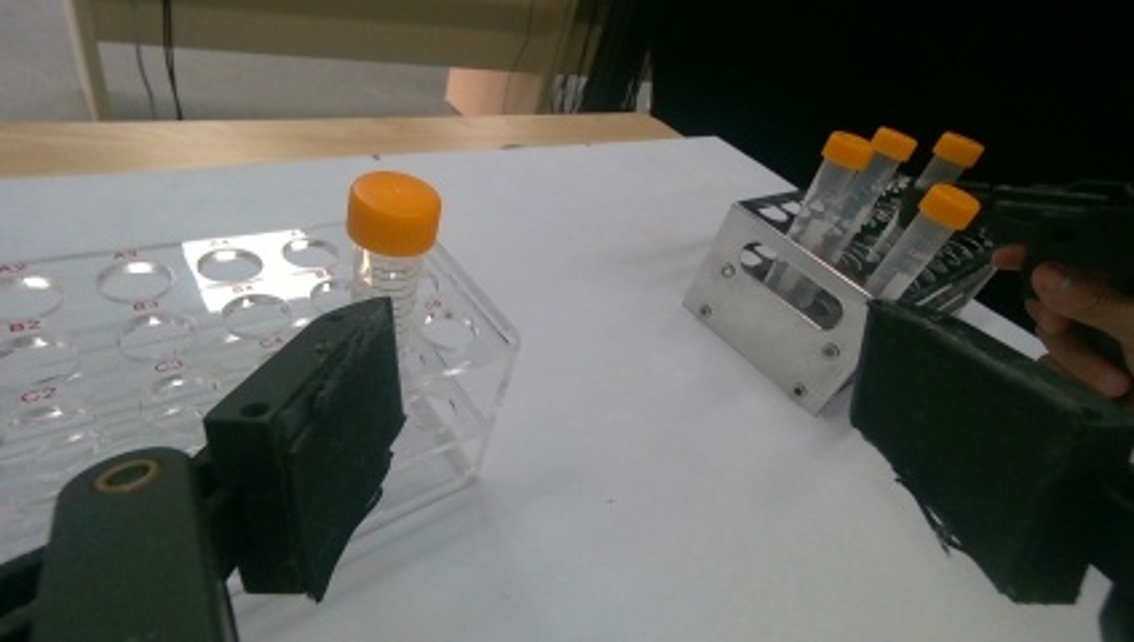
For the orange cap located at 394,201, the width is 20 mm.
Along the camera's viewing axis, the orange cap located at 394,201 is 131 mm out.
